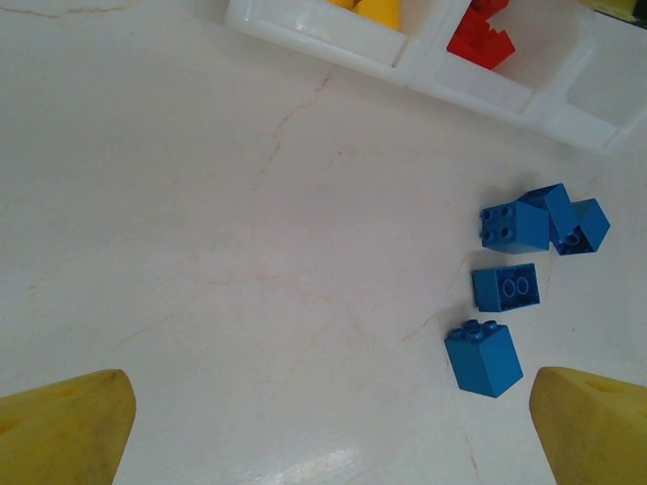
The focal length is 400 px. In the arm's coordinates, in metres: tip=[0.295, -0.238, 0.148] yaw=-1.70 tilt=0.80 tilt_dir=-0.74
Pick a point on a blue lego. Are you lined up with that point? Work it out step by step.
Blue lego: pixel (483, 359)
Spot straight below the gripper: (203, 350)
Error right in the picture ≈ 0.171 m
Error up in the picture ≈ -0.012 m
Picture right, in the arm's axes = (cos(yaw), sin(yaw)) = (cos(-1.70), sin(-1.70)) = (-0.129, -0.992)
Picture up, in the arm's axes = (-sin(yaw), cos(yaw)) = (0.992, -0.129)
Move = error right × picture right + error up × picture up = 0.171 × (-0.129, -0.992) + (-0.012) × (0.992, -0.129) = (-0.034, -0.168) m
Goal = tip + move = (0.295, -0.238) + (-0.034, -0.168) = (0.261, -0.406) m
Length of the move = √((-0.034)² + (-0.168)²) = 0.171 m
Lined up (within 0.02 m)? 0.171 ≥ 0.02, so no
